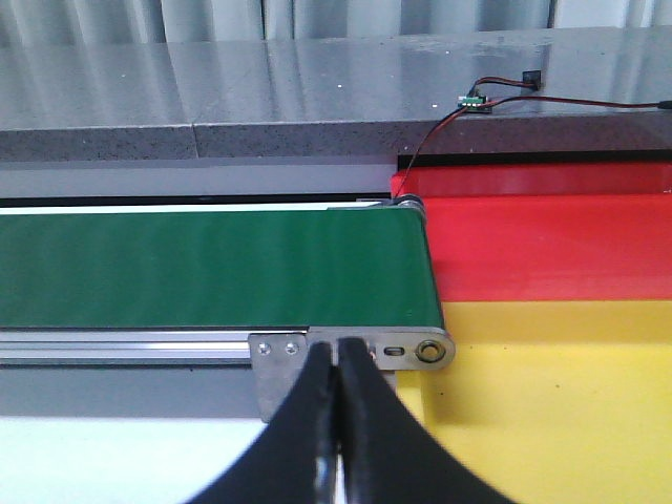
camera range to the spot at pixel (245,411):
33.2 cm.
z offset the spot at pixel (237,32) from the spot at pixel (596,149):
53.2 cm.
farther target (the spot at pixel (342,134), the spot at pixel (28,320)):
The spot at pixel (342,134).
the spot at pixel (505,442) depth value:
29.7 cm.
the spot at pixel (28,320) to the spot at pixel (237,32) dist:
89.8 cm.
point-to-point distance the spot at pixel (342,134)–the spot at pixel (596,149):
26.3 cm.
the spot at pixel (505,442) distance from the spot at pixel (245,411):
15.8 cm.
